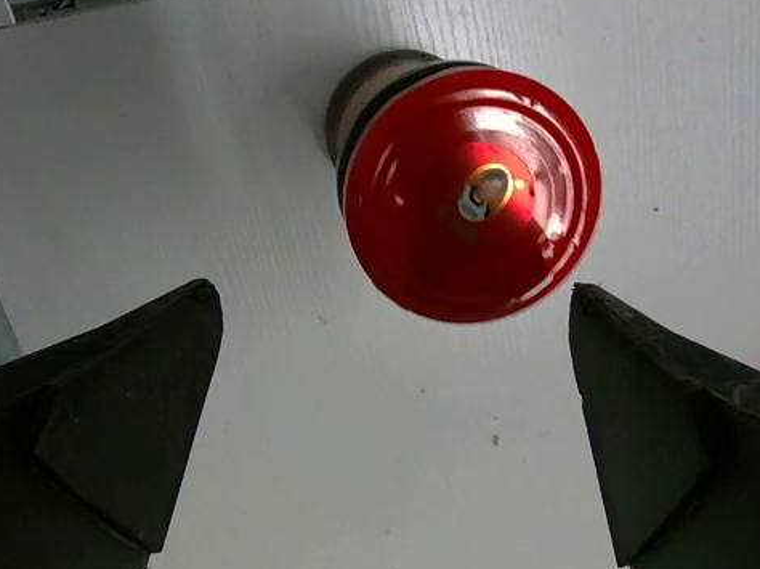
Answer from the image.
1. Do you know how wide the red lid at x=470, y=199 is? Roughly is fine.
66 millimetres
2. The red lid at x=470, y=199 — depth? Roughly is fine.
153 millimetres
